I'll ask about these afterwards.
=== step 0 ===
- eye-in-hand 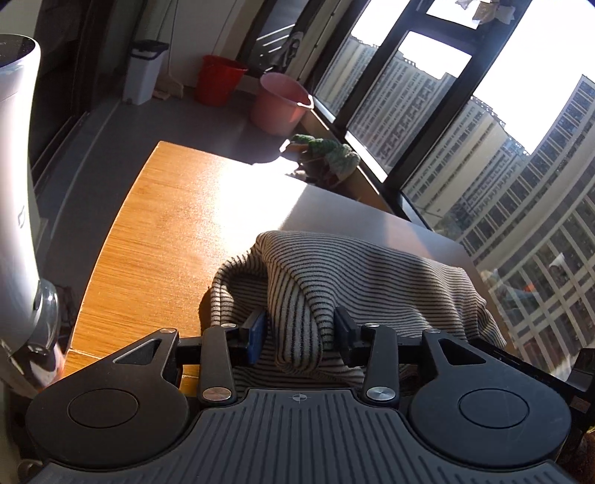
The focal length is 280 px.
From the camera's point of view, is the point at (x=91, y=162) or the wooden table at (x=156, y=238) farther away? The point at (x=91, y=162)
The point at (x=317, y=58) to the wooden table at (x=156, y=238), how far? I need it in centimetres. 235.9cm
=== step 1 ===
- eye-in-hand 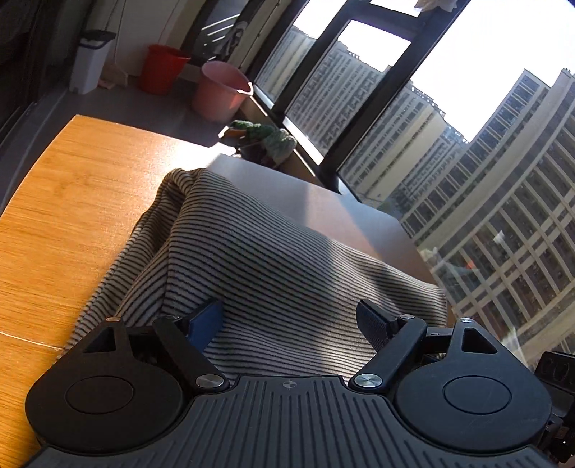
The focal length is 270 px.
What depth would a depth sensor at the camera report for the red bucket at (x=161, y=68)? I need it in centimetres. 143.5cm
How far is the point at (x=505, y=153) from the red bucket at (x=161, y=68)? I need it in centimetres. 205.2cm
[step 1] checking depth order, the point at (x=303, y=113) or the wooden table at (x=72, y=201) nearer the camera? The wooden table at (x=72, y=201)
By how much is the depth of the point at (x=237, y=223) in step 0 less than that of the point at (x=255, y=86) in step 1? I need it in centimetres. 179.3cm
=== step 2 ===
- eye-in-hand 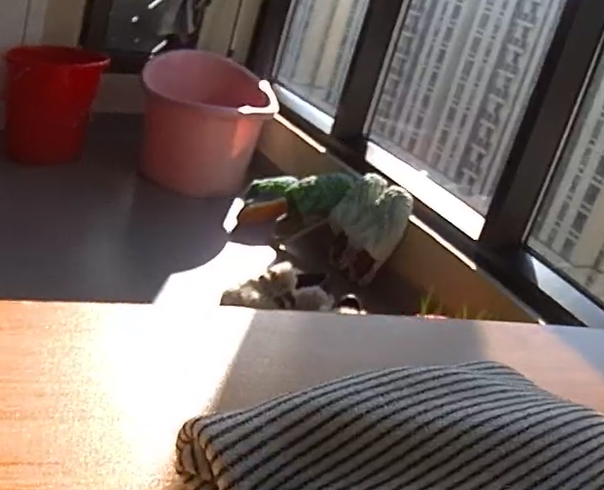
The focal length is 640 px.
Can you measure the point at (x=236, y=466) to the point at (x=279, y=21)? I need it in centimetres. 233.5cm
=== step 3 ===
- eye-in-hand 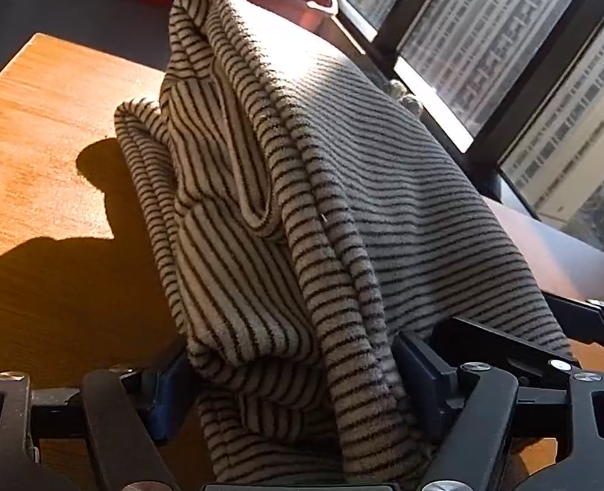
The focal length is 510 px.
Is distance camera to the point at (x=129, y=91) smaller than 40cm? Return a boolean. True
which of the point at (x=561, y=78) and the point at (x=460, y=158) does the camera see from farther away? The point at (x=460, y=158)
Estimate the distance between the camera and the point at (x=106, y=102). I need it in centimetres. 24.9cm
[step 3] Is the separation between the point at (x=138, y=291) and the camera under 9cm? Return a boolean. False
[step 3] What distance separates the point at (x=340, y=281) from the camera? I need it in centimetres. 11.1cm
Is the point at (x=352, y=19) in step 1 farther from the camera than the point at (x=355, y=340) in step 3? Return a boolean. True
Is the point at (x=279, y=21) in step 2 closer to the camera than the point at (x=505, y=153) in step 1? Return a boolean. False
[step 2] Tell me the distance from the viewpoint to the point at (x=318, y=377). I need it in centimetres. 29.7cm
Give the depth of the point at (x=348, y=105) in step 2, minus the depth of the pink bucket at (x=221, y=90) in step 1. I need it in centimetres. 33.6cm
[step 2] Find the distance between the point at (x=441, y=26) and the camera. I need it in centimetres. 162.4cm
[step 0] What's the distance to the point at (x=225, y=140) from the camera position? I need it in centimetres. 148.4cm
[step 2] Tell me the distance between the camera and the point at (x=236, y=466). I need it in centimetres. 15.0cm
